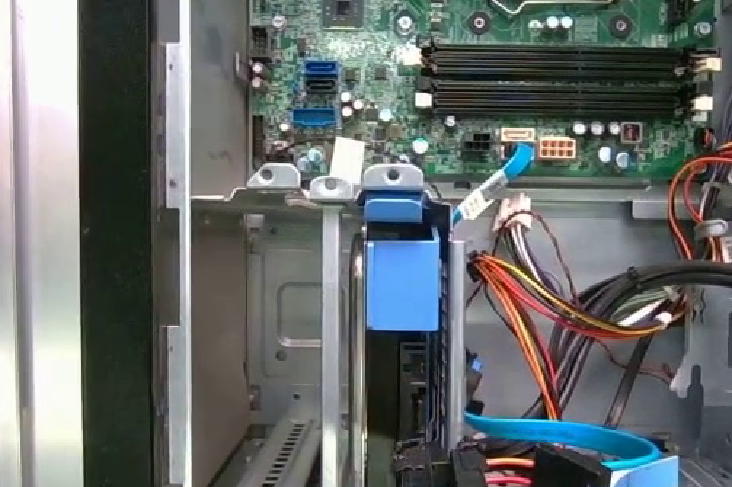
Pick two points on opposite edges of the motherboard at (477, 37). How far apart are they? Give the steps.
Real size ≈ 25.0 cm
Opposite edges: (251, 37), (713, 37)
Size in the image = 713 - 251 = 462 px
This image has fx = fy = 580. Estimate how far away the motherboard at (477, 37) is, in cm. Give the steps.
Distance from the camera = focal length × real size / size in the image = 580 × 25.0 / 462 = 31.4 cm
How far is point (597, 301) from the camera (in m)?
0.276
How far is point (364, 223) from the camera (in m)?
0.176
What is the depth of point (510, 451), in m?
0.263
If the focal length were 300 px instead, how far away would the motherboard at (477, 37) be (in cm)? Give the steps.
Distance from the camera = focal length × real size / size in the image = 300 × 25.0 / 462 = 16.2 cm
